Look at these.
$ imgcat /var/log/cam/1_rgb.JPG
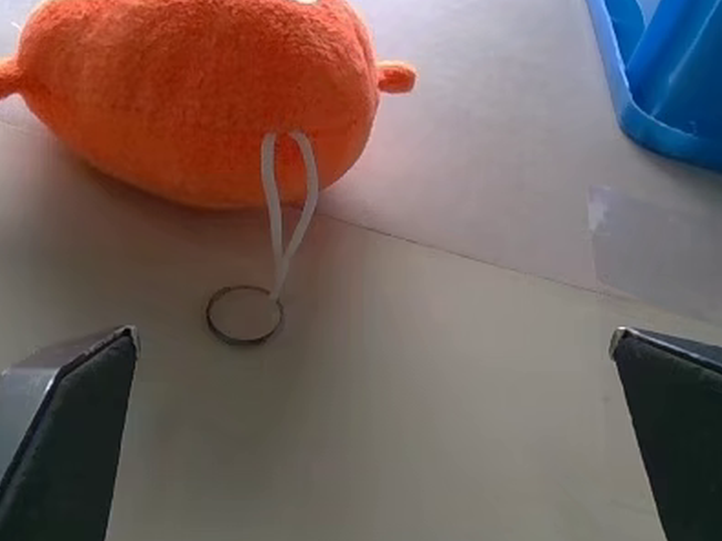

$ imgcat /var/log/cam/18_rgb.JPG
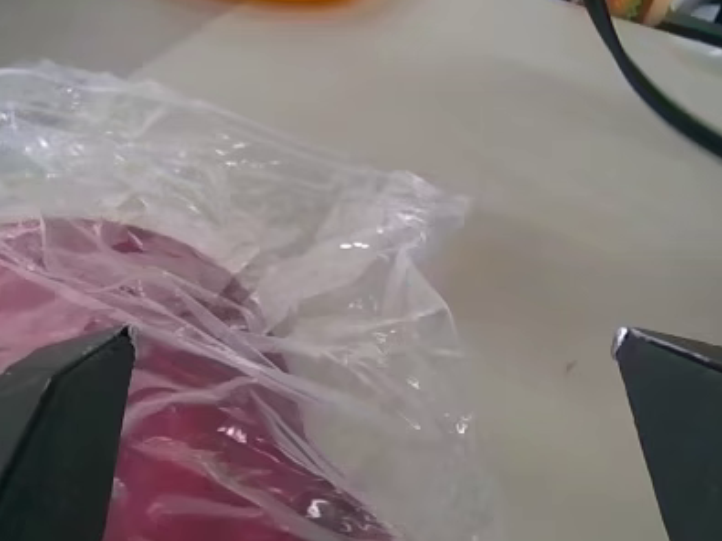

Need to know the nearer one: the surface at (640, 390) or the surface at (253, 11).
The surface at (640, 390).

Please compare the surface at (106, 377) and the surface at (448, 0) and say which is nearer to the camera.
The surface at (106, 377).

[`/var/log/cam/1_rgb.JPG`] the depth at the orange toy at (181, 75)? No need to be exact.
0.18 metres.

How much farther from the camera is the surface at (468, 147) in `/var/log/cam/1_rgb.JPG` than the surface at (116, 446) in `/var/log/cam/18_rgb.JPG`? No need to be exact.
0.18 metres.

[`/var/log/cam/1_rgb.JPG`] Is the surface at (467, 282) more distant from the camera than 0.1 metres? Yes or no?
Yes.

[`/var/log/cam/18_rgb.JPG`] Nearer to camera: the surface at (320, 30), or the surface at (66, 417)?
The surface at (66, 417).

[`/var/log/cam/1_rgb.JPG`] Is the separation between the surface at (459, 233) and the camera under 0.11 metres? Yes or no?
No.

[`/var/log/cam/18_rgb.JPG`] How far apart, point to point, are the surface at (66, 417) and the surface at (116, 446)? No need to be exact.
0.02 metres.

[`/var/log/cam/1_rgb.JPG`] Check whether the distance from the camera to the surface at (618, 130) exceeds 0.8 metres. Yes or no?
No.

